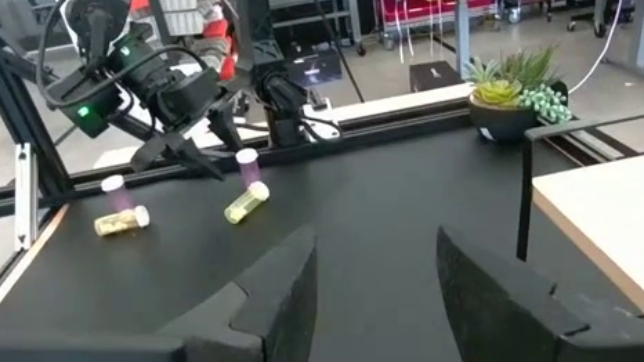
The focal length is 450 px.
- pixel 603,86 z-depth: 284.1 cm
- sensor-to-pixel 288,176 distance: 65.2 cm
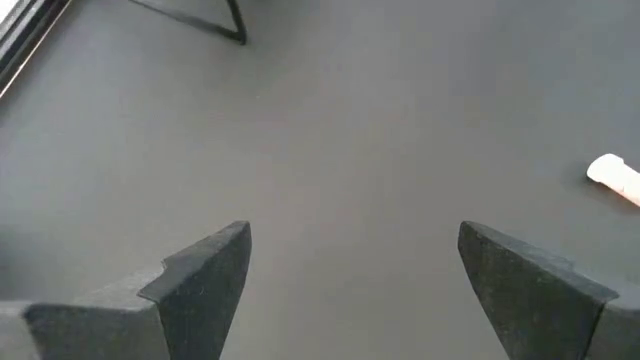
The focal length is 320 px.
- pixel 594,167 z-depth: 30.8 cm
- sensor-to-pixel 49,254 distance: 29.0 cm
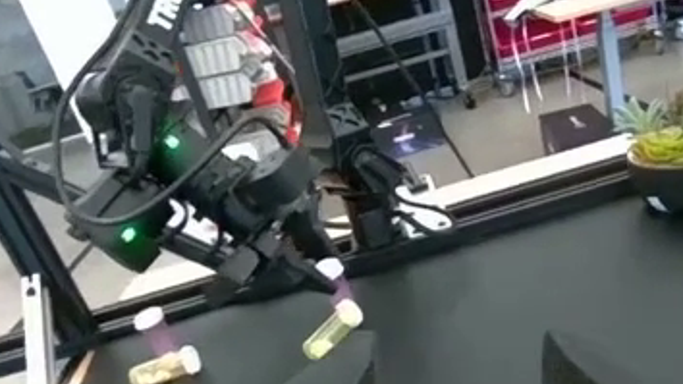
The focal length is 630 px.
- pixel 203,273 z-depth: 79.7 cm
- sensor-to-pixel 512,234 distance: 67.1 cm
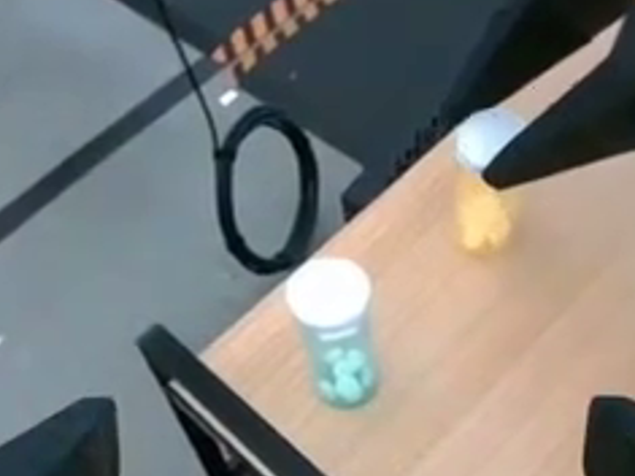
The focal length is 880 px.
- pixel 139,20 z-depth: 208.9 cm
- sensor-to-pixel 393,58 distance: 187.7 cm
